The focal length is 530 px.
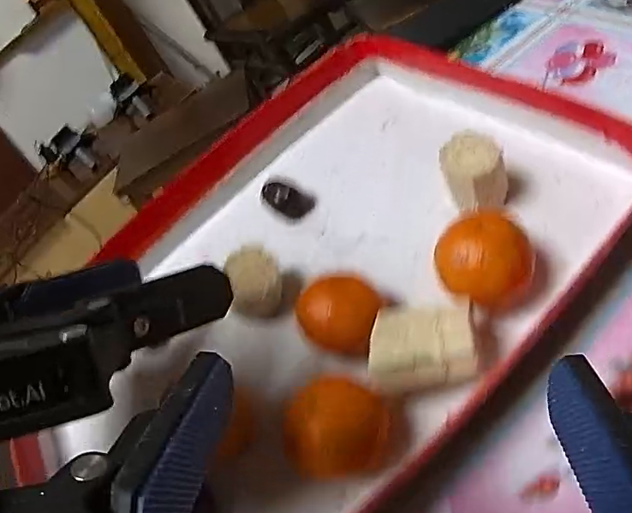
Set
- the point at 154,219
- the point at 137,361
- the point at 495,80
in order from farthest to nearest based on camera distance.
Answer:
the point at 154,219, the point at 137,361, the point at 495,80

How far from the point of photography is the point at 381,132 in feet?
0.933

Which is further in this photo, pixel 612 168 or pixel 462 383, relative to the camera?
pixel 612 168

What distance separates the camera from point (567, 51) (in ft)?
0.901

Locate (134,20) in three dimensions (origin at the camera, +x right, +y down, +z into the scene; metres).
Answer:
(-0.693, -0.849, 1.723)

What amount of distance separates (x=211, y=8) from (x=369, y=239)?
1502mm

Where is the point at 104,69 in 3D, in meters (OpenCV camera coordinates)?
(-0.829, -0.694, 1.818)

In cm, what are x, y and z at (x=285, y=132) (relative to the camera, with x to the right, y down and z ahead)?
(-1.9, -7.4, 31.0)

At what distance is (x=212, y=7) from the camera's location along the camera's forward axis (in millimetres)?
1486

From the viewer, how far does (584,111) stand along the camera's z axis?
19.8cm

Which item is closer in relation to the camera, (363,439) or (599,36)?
(363,439)

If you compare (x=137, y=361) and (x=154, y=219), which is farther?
(x=154, y=219)

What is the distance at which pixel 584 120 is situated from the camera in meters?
0.201

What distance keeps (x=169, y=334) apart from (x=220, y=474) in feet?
0.260

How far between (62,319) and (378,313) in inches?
4.33

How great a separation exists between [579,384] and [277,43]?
1.302 metres

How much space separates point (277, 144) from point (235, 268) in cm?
11.0

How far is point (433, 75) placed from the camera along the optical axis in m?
0.272

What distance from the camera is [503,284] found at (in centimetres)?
17.3

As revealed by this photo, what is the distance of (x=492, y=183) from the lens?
0.205 meters

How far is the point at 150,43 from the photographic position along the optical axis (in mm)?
1798

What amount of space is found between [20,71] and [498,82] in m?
1.948

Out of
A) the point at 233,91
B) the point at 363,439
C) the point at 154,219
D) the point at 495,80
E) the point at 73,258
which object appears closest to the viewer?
the point at 363,439
